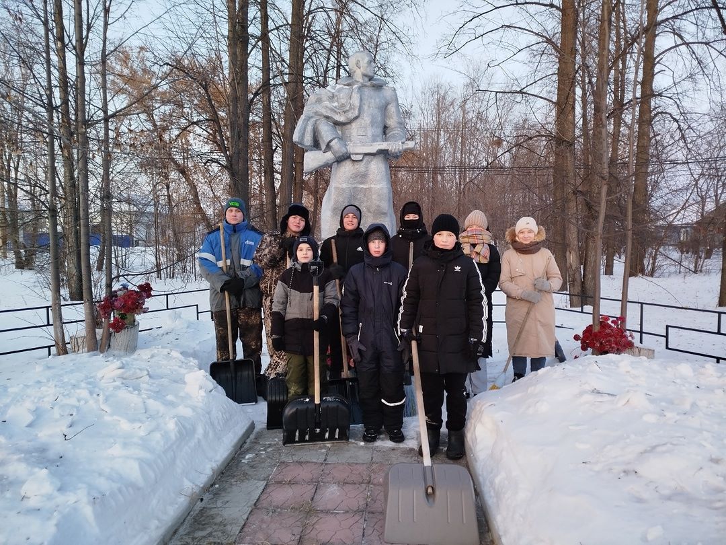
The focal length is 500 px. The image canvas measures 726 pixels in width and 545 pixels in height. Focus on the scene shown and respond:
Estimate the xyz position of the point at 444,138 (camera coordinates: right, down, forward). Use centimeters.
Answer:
(404, -660, 2472)

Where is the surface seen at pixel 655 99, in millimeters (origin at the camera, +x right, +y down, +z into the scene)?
(6123, -3629, 10484)

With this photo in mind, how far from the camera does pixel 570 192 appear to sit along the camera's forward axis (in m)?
10.2

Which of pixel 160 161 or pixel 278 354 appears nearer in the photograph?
pixel 278 354

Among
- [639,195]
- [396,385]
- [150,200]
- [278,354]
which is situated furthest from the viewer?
[639,195]

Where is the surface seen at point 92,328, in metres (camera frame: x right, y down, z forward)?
(-3.33, 0.68, 6.16)

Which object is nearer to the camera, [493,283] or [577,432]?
[577,432]

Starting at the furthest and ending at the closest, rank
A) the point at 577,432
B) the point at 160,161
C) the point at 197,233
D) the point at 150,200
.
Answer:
1. the point at 197,233
2. the point at 160,161
3. the point at 150,200
4. the point at 577,432

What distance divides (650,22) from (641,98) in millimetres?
939

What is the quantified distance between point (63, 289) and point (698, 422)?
48.5 ft

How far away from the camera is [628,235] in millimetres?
6176

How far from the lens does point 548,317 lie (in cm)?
521

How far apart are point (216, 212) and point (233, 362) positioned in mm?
15224

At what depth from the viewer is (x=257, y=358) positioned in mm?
5492

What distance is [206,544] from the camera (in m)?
2.68

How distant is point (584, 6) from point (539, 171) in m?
11.4

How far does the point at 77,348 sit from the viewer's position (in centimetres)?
645

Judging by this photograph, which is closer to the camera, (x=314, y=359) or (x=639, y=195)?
(x=314, y=359)

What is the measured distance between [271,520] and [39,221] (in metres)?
5.82

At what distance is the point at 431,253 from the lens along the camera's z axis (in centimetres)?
372

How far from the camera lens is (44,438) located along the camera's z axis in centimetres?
299

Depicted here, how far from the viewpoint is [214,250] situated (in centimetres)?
536

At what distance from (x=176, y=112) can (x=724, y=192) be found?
13.9 m
